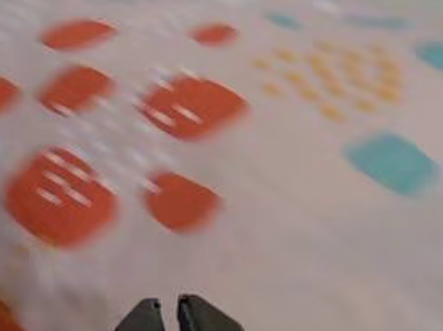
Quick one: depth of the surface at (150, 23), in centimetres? 31.5cm
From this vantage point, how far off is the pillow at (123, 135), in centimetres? 25.0cm
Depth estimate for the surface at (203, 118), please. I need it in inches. 10.0in
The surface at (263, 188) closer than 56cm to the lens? Yes
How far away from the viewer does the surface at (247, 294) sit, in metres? 0.204m
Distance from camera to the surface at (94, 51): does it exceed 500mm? No
